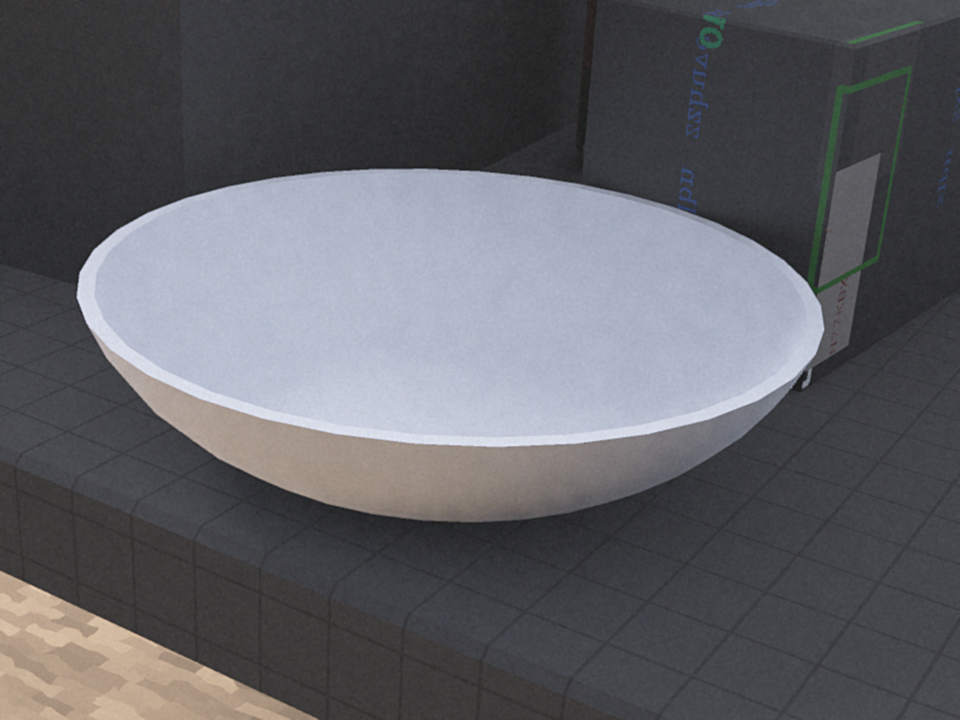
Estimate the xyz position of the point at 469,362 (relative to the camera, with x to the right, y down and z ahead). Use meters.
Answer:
(-0.002, 0.001, 0.331)

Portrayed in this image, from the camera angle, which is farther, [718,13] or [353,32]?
[353,32]

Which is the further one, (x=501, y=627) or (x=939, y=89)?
(x=939, y=89)

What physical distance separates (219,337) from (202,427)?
0.07 metres

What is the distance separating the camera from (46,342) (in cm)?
33.8

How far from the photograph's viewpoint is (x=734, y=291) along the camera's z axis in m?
0.32

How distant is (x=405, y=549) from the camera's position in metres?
0.27

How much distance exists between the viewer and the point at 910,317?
376 millimetres

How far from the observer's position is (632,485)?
0.824ft

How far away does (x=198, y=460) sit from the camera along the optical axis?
29.1cm

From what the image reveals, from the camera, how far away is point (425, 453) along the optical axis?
0.23 meters

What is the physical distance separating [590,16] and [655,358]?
17.1cm

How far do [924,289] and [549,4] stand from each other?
17.5 cm

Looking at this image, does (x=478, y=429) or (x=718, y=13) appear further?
(x=718, y=13)

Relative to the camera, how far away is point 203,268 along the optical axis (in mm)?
324

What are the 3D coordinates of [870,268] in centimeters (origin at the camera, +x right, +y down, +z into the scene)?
(8.9, -2.1, 34.5)

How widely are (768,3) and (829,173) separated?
0.05 metres
